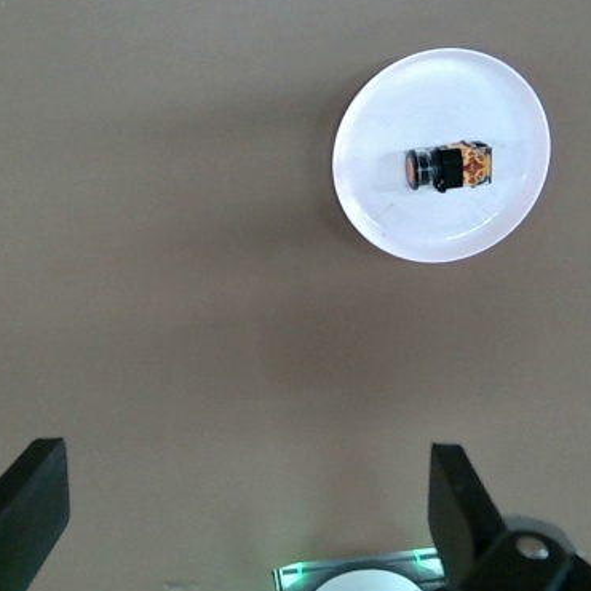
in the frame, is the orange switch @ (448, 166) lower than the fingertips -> Nope.
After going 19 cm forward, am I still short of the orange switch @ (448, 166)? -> yep
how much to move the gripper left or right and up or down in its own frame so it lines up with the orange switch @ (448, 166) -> It's 14.1 cm right and 7.4 cm up.
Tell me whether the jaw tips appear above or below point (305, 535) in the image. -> In the image, the jaw tips are above point (305, 535).
